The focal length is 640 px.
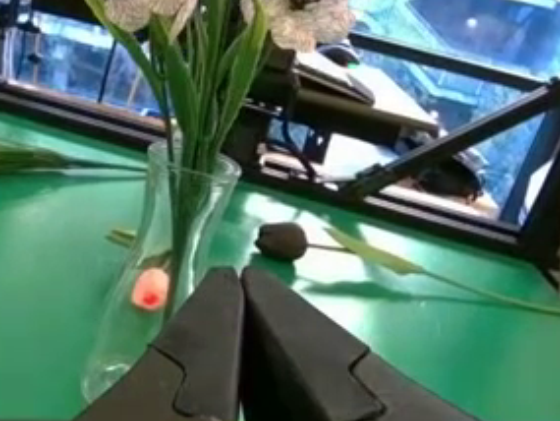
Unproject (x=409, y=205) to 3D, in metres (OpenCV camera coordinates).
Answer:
(0.158, -0.007, 0.847)

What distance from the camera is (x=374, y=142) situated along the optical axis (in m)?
1.17

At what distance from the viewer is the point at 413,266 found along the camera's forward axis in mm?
668

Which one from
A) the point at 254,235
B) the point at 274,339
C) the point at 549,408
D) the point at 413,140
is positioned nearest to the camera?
the point at 274,339

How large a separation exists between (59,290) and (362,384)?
39.6 cm

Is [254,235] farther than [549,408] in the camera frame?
Yes

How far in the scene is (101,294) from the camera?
0.44 meters

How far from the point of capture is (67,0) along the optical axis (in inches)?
42.66

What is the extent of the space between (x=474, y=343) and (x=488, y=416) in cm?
10.4

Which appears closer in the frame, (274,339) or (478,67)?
(274,339)

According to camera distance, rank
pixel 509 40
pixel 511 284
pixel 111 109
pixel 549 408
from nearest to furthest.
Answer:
pixel 549 408 < pixel 511 284 < pixel 111 109 < pixel 509 40

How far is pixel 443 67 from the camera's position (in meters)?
3.41

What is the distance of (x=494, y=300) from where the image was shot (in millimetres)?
669

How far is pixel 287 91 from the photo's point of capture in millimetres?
727

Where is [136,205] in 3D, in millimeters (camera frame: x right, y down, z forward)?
(-140, -5, 606)

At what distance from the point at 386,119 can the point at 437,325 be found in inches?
25.07

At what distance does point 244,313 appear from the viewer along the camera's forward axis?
3.53 inches

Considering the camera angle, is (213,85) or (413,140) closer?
(213,85)

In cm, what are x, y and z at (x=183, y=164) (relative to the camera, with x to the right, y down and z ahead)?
(-4.8, -2.3, 31.1)

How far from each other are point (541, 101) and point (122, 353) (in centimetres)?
58.6

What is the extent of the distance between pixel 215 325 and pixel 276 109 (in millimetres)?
671

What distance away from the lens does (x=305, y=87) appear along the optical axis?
44.75 inches

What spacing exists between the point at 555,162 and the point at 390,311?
1.113 feet
